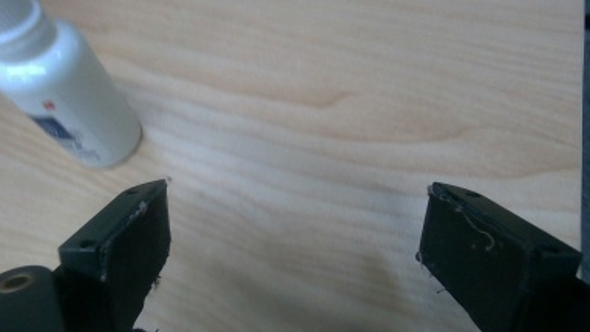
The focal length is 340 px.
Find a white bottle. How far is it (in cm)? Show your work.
Pixel: (45, 70)
Edge pixels: (14, 100), (79, 35)
Apparent size = sqrt((79 - 14)^2 + (100 - 35)^2) = 92 px
Actual size: about 2.9 cm
Depth = focal length * actual size / apparent size = 340 * 2.9 / 92 = 10.7 cm
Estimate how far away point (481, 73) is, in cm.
15.1
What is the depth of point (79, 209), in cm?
13.4
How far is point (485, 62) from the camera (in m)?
0.15
